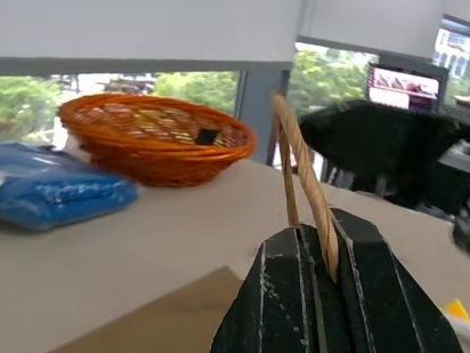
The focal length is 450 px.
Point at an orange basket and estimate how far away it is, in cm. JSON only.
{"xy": [137, 150], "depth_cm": 53.3}
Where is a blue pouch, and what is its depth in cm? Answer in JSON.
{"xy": [50, 190], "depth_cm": 43.2}
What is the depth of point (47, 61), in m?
0.758
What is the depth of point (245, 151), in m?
0.618
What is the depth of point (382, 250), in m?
0.074
